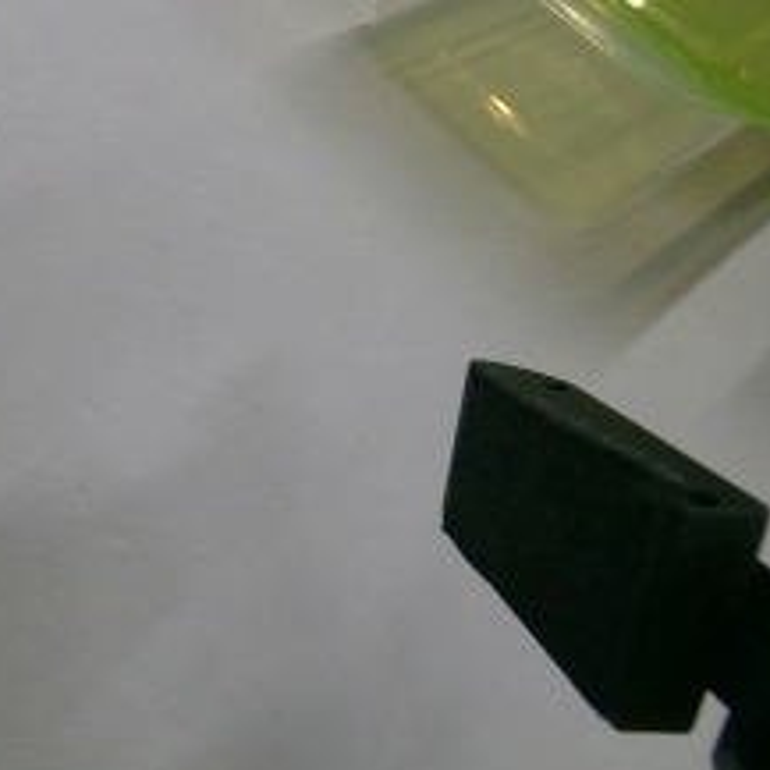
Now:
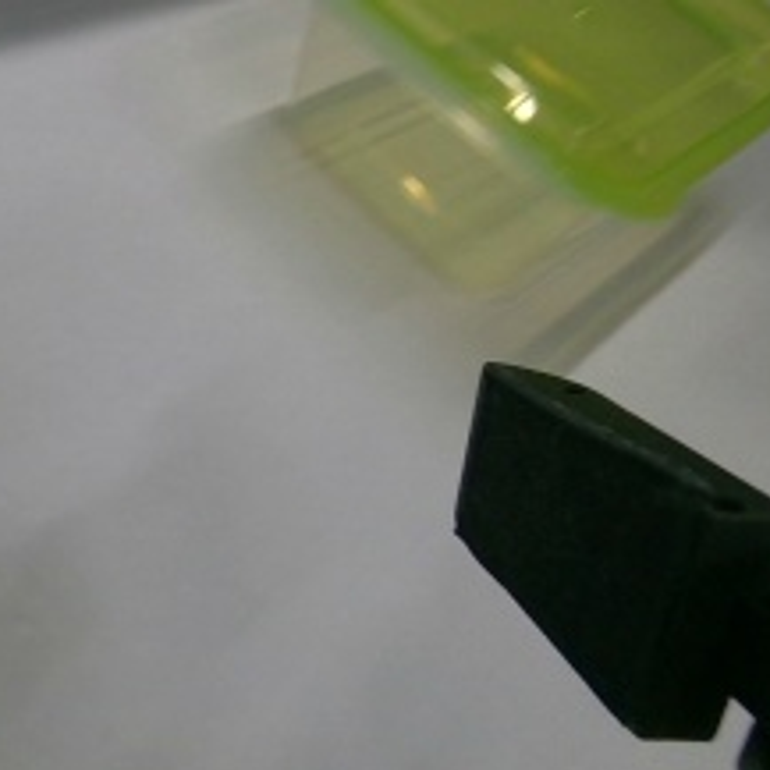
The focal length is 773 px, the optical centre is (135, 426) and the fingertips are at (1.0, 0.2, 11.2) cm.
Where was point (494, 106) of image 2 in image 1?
[614, 11]
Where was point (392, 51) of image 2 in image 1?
out of view
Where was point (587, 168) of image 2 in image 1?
[722, 72]
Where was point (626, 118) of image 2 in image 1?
[764, 24]
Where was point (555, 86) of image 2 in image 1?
out of view
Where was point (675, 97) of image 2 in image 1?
out of view
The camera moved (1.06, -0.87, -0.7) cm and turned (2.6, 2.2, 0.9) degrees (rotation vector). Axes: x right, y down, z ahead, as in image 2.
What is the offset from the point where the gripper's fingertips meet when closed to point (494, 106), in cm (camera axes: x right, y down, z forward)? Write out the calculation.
In image 1: (614, 11)
Lens distortion: small
With the camera's turn undone = (614, 11) rotated by (-2.6, -2.2, -0.9) degrees = (558, 57)
Parallax in x = 558 - 494 = 64 px
Pixels from centre = 558 - 135 = 423 px
Depth = (focal length · move right - pixels from centre · move ahead) / parallax = (773 · 1.06 - 423 · (-0.7)) / 64 = (819.38 - (-296.1)) / 64 = 1115.48 / 64 = 17.4 cm
Right of the camera = (x - centre x) · depth / focal length = (494 - 135) · 17.4 / 773 = 8.1 cm
Down from the camera = (y - centre y) · depth / focal length = (106 - 426) · 17.4 / 773 = -7.2 cm
Offset = (right, down, depth) - fingertips = (8.1, -7.2, 17.4) - (1.0, 0.2, 11.2) = (7.1, -7.4, 6.2) cm
Would closing now pinch that exact spot? no
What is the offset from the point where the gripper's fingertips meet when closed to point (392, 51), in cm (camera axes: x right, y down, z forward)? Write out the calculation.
In image 1: out of view, so can't triangulate
Estimated depth ≈ 17.7 cm
Right of the camera = (x - centre x) · depth / focal length = (392 - 135) · 17.7 / 773 = 5.9 cm
Down from the camera = (y - centre y) · depth / focal length = (51 - 426) · 17.7 / 773 = -8.6 cm
Offset = (right, down, depth) - fingertips = (5.9, -8.6, 17.7) - (1.0, 0.2, 11.2) = (4.9, -8.8, 6.5) cm
Would closing now pinch that exact spot? no
